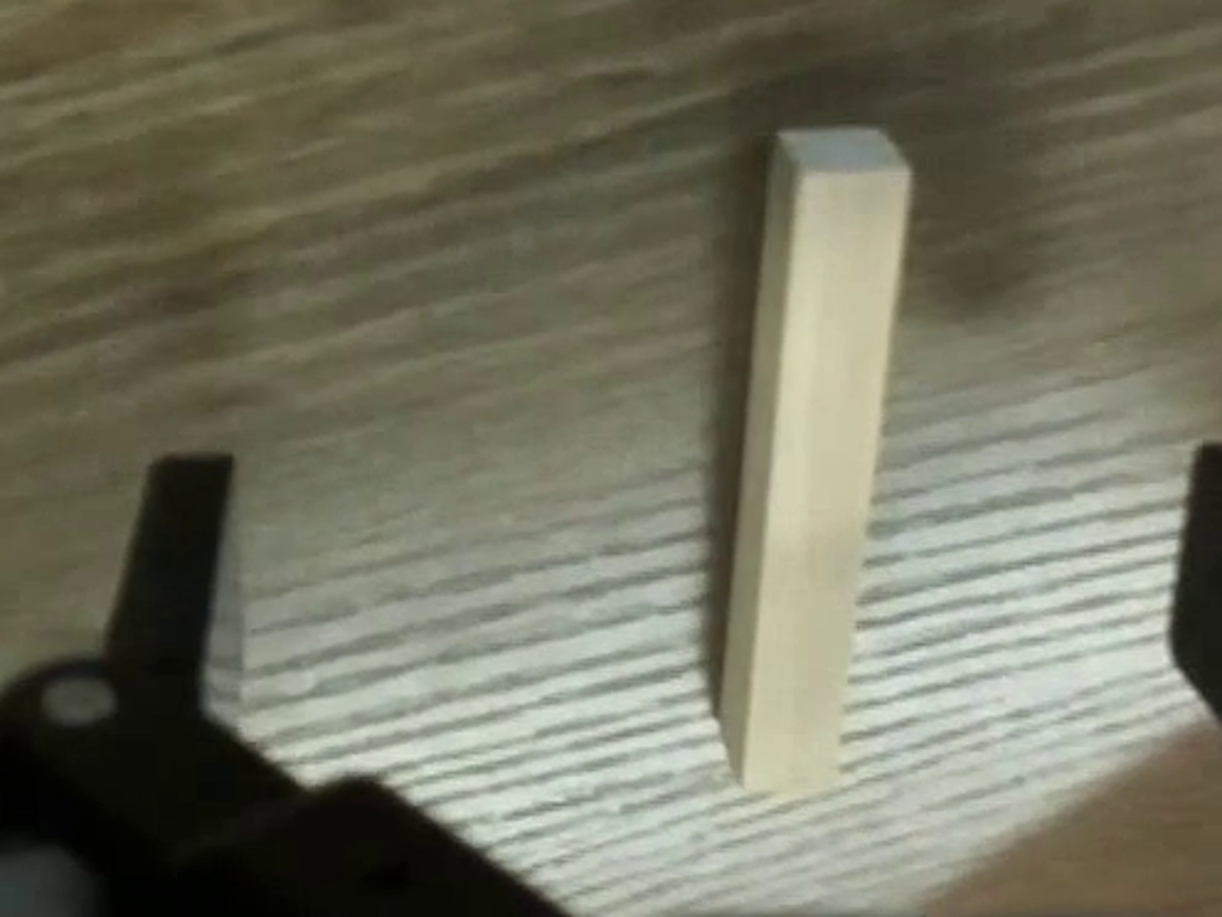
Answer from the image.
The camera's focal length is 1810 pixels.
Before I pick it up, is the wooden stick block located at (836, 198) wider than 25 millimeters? no
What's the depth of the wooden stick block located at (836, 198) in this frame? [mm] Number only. 157
